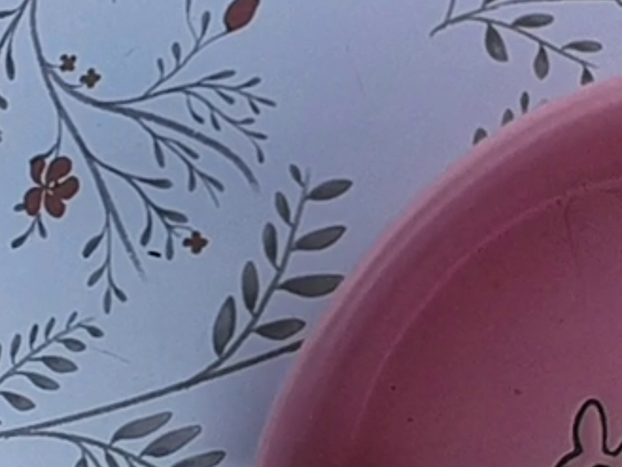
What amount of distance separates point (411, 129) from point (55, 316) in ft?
0.25

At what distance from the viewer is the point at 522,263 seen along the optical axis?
0.10 m

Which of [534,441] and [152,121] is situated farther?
[152,121]

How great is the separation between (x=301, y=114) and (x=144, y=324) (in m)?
0.05

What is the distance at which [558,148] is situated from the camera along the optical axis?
10.0 centimetres

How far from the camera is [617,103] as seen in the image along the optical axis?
10.0 centimetres

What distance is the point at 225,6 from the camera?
0.12 metres

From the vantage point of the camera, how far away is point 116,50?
120mm

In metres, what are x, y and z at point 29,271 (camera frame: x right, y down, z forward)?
(-0.056, 0.008, 0.120)

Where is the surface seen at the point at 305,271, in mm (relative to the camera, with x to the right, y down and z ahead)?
(-1, 7, 113)

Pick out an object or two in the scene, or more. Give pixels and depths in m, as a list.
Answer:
- pink bowl (615, 392): 0.095 m

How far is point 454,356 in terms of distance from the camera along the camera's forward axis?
0.10m

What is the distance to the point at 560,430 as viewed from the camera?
0.10 metres

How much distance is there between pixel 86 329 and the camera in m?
0.12

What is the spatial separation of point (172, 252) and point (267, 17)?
47mm
